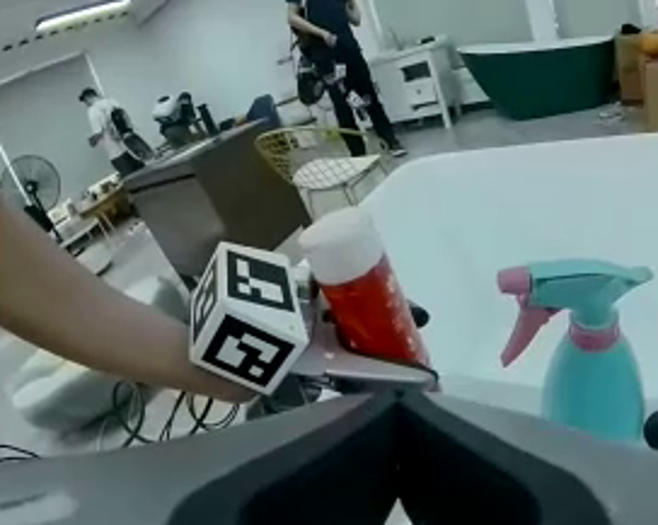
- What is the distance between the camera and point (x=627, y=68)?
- 1.78 metres
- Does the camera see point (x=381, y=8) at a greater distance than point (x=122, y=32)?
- No
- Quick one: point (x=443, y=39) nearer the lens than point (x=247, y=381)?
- No
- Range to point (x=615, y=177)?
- 0.56 metres
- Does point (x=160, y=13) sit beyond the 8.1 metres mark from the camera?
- No
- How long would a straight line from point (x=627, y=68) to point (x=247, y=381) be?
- 2.92 metres
